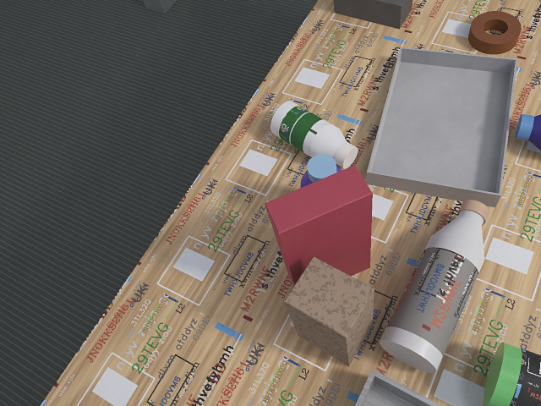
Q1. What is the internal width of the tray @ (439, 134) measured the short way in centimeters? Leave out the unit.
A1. 14.6

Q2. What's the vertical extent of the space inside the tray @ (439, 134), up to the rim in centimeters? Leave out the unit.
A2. 2.5

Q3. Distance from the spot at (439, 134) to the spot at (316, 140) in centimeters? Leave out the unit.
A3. 16.2

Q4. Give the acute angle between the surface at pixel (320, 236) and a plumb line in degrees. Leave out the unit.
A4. 0

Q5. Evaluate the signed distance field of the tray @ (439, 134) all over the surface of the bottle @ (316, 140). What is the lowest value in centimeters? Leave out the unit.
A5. 1.8

